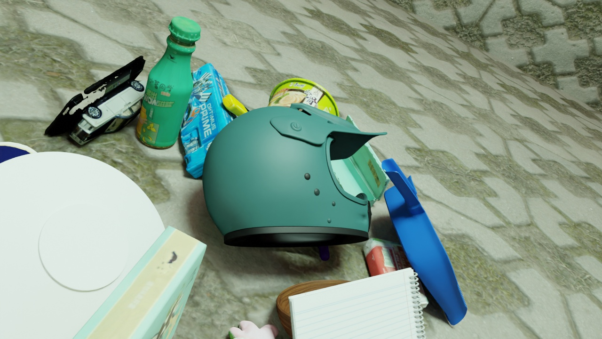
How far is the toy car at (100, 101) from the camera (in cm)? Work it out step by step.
Edge pixels: (45, 129), (141, 71)
Actual size ≈ 17.9 cm
Size in pixels = √((141 − 45)² + (129 − 71)²) = 112 px
Focal length ≈ 430 px
Distance from the camera = focal length × actual size / size in pixels = 430 × 17.9 / 112 = 68.7 cm
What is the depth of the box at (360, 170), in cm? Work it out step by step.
Edge pixels: (349, 157), (373, 204)
Actual size ≈ 10.5 cm
Size in pixels = √((373 − 349)² + (204 − 157)²) = 53 px
Distance from the camera = focal length × actual size / size in pixels = 430 × 10.5 / 53 = 85.2 cm
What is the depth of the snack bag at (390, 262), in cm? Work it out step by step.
Edge pixels: (368, 239), (425, 307)
Actual size ≈ 14.1 cm
Size in pixels = √((425 − 368)² + (307 − 239)²) = 89 px
Distance from the camera = focal length × actual size / size in pixels = 430 × 14.1 / 89 = 68.1 cm
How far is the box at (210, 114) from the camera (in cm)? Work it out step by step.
Edge pixels: (215, 68), (193, 177)
Actual size ≈ 20.2 cm
Size in pixels = √((215 − 193)² + (177 − 68)²) = 111 px
Distance from the camera = focal length × actual size / size in pixels = 430 × 20.2 / 111 = 78.3 cm
